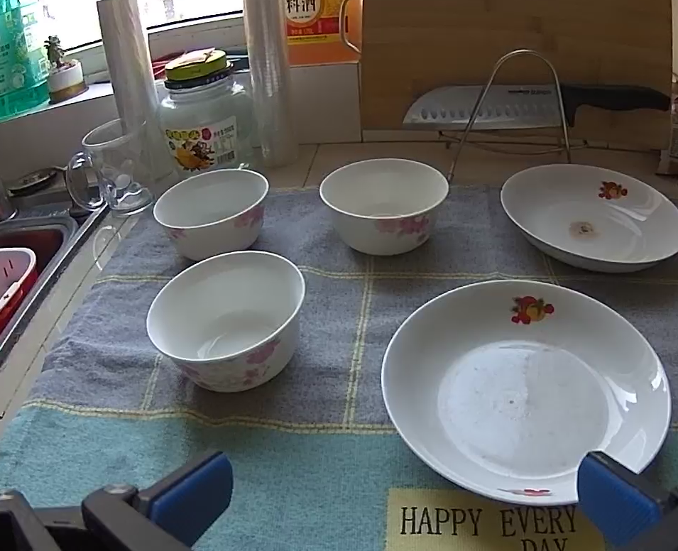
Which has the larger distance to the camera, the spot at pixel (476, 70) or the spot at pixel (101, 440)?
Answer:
The spot at pixel (476, 70)
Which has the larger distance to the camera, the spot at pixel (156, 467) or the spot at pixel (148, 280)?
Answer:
The spot at pixel (148, 280)
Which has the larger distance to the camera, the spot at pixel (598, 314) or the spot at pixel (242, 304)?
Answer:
The spot at pixel (242, 304)
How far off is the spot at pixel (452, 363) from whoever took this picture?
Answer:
Approx. 13.8 in
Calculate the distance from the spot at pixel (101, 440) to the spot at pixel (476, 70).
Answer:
Approx. 19.8 in
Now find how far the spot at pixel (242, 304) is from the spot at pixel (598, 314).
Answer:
Approx. 10.3 in
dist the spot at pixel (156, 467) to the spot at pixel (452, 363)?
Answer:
Approx. 8.3 in
